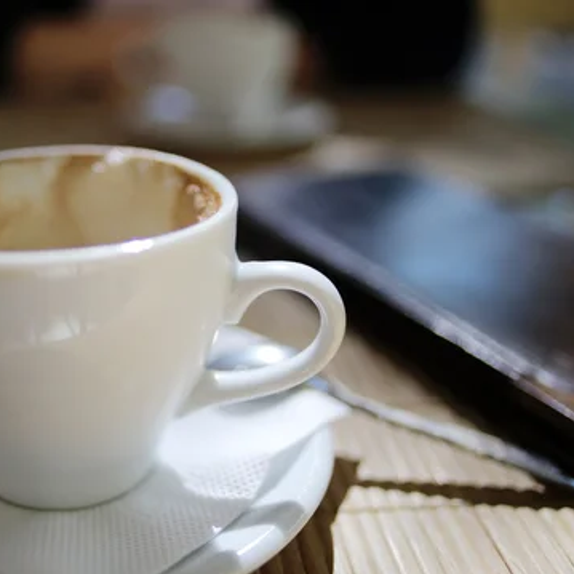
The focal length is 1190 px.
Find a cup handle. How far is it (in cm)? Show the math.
Location: (287, 368)
Edge pixels: (189, 410), (320, 274)
Apparent size = √((320 − 189)² + (410 − 274)²) = 189 px
Actual size ≈ 5.1 cm
Distance = focal length × actual size / apparent size = 1190 × 5.1 / 189 = 32.1 cm
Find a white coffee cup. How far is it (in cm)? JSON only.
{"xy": [77, 338], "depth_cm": 28.4}
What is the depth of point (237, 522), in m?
0.298
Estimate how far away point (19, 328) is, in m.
0.281
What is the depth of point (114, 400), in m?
0.301
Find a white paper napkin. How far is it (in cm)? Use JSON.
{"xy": [37, 542], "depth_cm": 29.9}
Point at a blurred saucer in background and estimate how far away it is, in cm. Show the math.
Location: (223, 128)
Edge pixels: (120, 119), (333, 128)
Apparent size = √((333 − 120)² + (128 − 119)²) = 213 px
Actual size ≈ 13.0 cm
Distance = focal length × actual size / apparent size = 1190 × 13.0 / 213 = 72.6 cm
